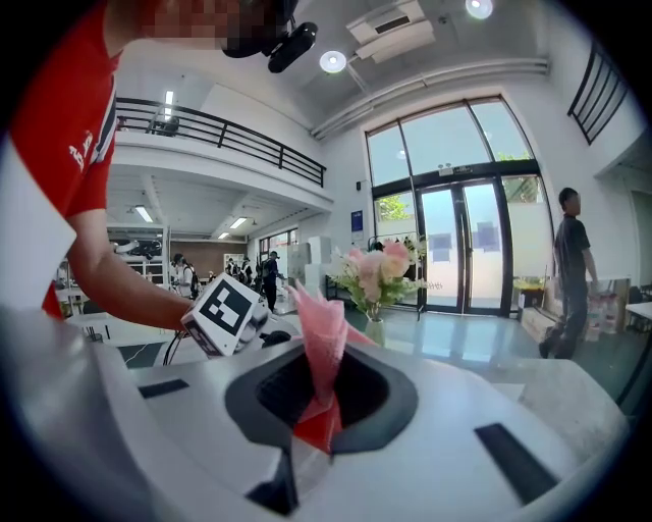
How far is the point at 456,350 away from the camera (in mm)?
1292

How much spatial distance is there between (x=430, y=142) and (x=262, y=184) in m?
3.457

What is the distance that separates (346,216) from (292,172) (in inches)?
62.30

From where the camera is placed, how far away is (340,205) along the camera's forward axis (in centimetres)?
353.0

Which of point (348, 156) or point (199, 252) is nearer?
point (348, 156)

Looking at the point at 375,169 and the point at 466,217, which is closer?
the point at 466,217

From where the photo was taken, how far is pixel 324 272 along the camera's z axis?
11.692 feet

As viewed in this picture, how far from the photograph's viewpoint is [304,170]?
334.9 cm

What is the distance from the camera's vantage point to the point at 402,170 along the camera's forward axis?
2771 millimetres

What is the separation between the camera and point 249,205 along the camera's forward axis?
342.4 cm

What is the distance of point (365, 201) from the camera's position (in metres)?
3.111

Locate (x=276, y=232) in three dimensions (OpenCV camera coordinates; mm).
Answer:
(-1801, -1034, 5200)

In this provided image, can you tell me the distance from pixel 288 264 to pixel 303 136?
359.2 cm

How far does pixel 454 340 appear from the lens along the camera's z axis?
4.889 feet

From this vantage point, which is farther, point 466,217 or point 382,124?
point 382,124

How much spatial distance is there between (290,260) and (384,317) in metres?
2.900

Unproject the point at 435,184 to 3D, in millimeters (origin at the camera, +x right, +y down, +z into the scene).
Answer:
(2001, -1462, 2350)
